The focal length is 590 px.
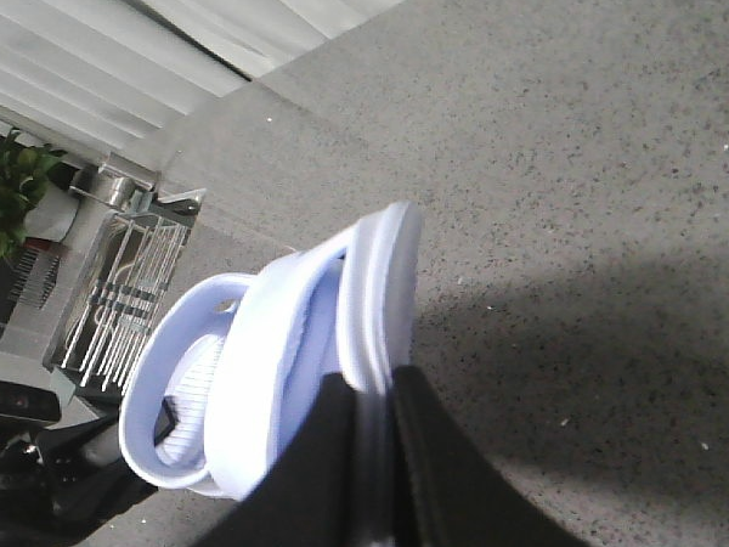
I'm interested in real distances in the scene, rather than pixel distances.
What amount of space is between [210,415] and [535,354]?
0.198 m

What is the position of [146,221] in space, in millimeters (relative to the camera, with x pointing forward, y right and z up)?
(1079, -392, 93)

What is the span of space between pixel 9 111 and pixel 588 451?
1.564 meters

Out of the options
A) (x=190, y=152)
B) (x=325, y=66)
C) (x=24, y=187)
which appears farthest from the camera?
(x=24, y=187)

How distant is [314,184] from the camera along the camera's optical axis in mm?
602

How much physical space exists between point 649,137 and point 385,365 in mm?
269

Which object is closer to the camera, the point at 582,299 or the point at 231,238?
the point at 582,299

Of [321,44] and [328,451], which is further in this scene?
[321,44]

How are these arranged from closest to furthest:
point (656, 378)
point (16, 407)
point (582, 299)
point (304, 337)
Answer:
point (304, 337), point (656, 378), point (582, 299), point (16, 407)

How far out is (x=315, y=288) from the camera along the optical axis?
15.7 cm

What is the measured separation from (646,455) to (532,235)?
0.140 meters

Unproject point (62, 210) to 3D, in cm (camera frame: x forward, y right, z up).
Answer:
(162.4, -81.3, 16.9)

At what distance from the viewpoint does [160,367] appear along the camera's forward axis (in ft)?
1.131

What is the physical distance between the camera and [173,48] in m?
0.898

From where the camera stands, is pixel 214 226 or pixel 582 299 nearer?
pixel 582 299

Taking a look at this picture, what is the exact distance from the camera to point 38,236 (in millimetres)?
1667

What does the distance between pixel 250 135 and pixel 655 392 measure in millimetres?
656

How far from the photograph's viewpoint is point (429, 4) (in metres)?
0.560

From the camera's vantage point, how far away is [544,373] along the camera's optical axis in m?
0.309

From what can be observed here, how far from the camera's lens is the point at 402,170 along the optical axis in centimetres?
48.5

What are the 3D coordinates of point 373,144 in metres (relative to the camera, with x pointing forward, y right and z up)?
(0.539, 0.008, 0.118)

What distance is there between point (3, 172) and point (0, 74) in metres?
0.353

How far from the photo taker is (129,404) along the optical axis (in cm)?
34.3
